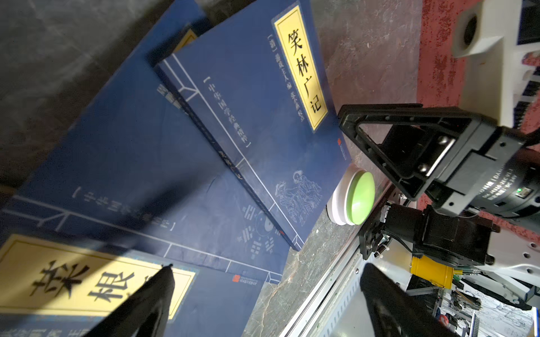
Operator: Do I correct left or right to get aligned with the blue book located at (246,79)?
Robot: left
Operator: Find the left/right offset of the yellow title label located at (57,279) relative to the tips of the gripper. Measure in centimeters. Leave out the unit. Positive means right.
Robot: -9.7
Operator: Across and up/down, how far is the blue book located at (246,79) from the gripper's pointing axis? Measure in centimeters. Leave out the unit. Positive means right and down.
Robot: -1.5, -8.0
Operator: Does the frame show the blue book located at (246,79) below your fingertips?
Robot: no
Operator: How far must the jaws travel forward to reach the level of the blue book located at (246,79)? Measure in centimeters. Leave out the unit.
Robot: 7.7
